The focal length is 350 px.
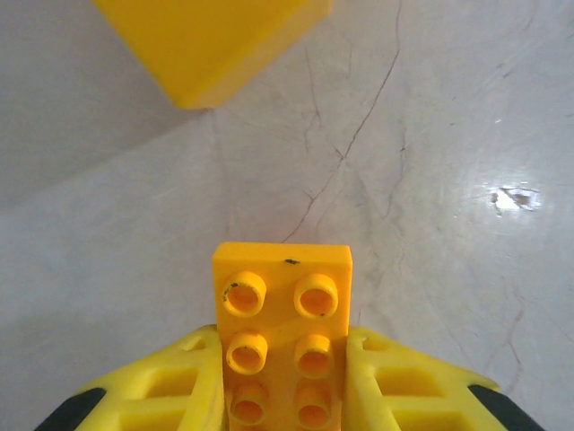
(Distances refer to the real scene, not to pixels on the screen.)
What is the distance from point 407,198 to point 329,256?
0.04 meters

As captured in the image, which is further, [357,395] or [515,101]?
[515,101]

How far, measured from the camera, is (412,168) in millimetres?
99

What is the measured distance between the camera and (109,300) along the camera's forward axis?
116mm

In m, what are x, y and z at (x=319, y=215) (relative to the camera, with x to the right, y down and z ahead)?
(0.011, 0.000, 0.104)

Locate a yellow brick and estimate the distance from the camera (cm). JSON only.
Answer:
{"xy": [282, 295], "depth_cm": 7.8}

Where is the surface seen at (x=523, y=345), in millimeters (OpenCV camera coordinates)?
(79, 42, 114)

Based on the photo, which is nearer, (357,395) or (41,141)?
(357,395)

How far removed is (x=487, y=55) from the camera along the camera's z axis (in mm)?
89

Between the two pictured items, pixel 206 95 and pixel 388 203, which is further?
pixel 388 203

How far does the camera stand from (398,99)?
0.306 ft

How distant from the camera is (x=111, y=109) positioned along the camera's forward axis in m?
0.10

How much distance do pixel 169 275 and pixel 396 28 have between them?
0.10m

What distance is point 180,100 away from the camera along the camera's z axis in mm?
67

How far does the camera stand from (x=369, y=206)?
0.336 ft

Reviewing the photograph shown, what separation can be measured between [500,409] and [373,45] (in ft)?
0.27

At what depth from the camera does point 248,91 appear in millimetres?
95
